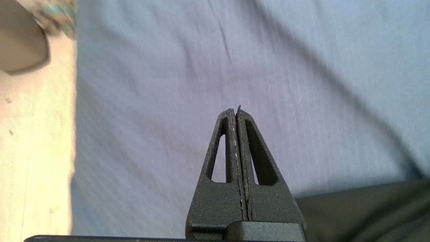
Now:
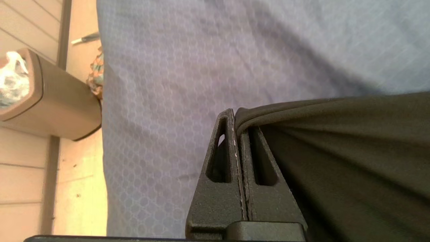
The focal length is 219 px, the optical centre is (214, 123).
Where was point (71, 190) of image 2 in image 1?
[1, 126]
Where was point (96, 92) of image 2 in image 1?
[41, 24]
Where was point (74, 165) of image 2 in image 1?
[8, 101]
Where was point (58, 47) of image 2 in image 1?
out of view
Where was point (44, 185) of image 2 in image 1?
out of view
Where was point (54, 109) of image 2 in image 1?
out of view
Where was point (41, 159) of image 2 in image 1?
out of view
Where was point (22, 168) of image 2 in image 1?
out of view
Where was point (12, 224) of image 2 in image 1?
out of view
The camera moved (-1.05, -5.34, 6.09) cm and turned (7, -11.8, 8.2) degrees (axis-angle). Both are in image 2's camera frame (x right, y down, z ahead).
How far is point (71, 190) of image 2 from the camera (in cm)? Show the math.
Same point in image 1: (1, 126)
Lens distortion: small
Corrected for the turn = (1, 126) rotated by (-7, 11.8, -8.2) degrees = (76, 174)
Disparity in y = 174 - 190 = -16 px
Pixels from centre = 174 - 123 = 51 px
Depth = (focal length × move down - pixels from centre × move ahead) / disparity = (219 × (-5.34) - 51 × 6.09) / (-16) = (-1169.46 - 310.59) / (-16) = -1480.05 / (-16) = 92.5 cm
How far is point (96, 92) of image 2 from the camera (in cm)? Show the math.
Same point in image 1: (41, 24)
Lens distortion: small
Corrected for the turn = (41, 24) rotated by (-7, 11.8, -8.2) degrees = (101, 83)
Disparity in y = 83 - 92 = -9 px, too small to triangulate
Depth by eye ≈ 95.0 cm
